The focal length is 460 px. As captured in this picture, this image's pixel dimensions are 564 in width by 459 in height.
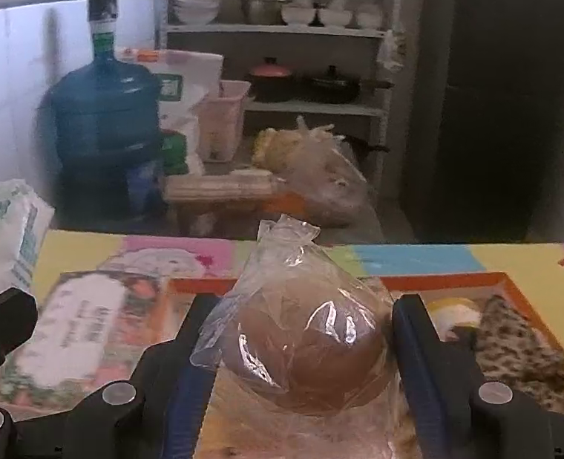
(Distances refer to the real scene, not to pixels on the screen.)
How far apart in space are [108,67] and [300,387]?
98.5 cm

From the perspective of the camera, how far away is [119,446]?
0.236 ft

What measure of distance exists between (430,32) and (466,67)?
29.2 centimetres

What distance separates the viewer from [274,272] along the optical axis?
4.96 inches

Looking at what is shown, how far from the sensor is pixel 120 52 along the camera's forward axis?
3.939 ft

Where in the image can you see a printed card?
[77,340]

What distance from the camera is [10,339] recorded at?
0.122 metres

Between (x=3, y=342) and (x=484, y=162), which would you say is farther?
(x=484, y=162)

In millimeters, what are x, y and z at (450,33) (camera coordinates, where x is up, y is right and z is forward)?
(757, 651, 1585)

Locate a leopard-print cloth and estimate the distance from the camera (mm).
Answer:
(519, 347), 259 mm

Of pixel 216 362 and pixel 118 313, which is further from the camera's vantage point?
pixel 118 313

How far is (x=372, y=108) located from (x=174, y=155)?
3.325 ft

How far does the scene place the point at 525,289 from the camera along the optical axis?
414 millimetres

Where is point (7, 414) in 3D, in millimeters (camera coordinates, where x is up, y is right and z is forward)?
(-37, -53, 72)

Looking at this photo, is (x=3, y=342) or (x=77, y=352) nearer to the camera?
(x=3, y=342)

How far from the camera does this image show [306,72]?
2.028 m

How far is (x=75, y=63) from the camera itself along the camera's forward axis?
1053 mm

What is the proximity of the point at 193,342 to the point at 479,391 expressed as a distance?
6.3 cm

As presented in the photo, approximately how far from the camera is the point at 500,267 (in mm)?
453

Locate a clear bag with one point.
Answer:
(303, 347)
